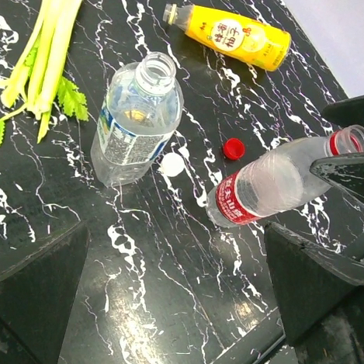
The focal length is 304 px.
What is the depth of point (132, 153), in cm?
29.5
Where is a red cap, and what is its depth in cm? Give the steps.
Position in the image: (233, 148)
Edges: (233, 138), (233, 161)
Span in the image = 161 - 138 = 23 px
Physical span ≈ 3.7 cm
Depth = focal length · physical span / span in the image = 304 · 3.7 / 23 = 48.9 cm
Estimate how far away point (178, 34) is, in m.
0.521
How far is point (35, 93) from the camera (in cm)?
37.4
